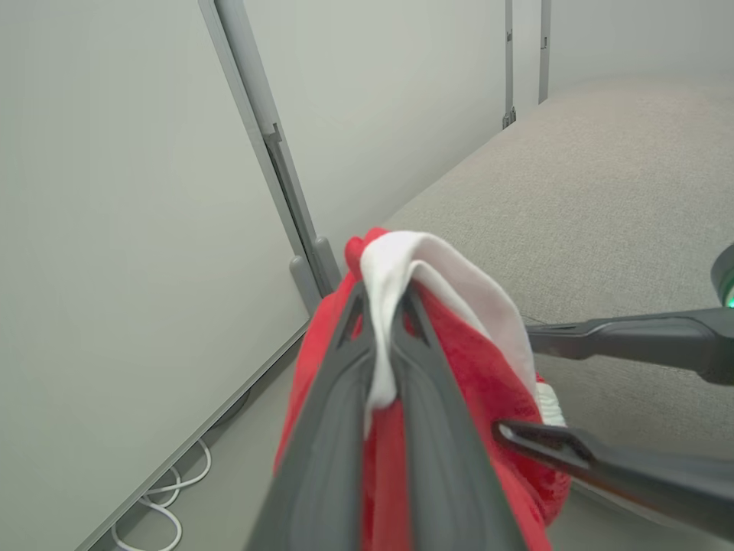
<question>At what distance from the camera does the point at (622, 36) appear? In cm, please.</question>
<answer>102.3 centimeters, roughly.</answer>
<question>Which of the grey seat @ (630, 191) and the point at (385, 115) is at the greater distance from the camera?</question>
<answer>The point at (385, 115) is the more distant one.</answer>
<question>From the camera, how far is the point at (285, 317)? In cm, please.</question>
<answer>The depth is 82.5 centimeters.</answer>
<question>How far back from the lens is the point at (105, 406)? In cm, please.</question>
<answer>Roughly 57.9 centimeters from the viewpoint.</answer>
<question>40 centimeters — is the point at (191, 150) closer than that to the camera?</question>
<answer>No.</answer>
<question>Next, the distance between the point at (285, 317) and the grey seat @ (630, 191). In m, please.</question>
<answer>About 0.668 meters apart.</answer>
